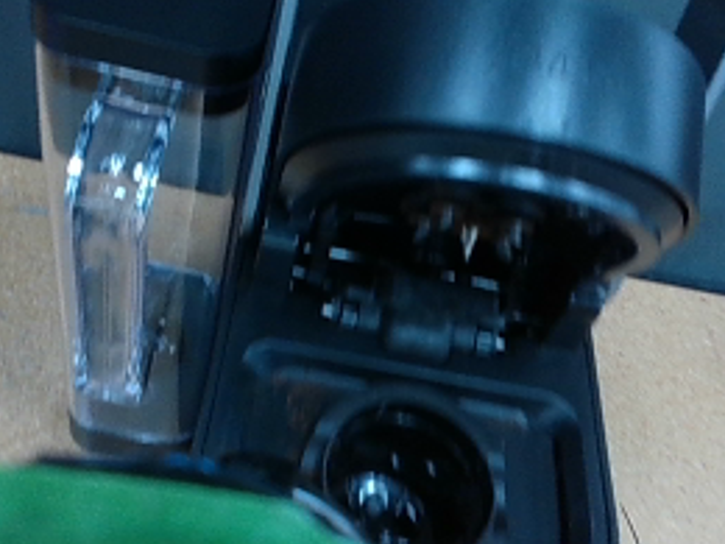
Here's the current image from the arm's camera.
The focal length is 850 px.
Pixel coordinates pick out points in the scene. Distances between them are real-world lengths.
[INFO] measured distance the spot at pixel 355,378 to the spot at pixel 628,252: 88 mm
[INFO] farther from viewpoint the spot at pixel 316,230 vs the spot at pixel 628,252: the spot at pixel 316,230
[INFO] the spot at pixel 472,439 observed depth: 248 mm
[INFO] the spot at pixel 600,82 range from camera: 177 mm
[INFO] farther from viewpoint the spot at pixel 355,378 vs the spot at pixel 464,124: the spot at pixel 355,378
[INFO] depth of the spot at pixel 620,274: 237 mm
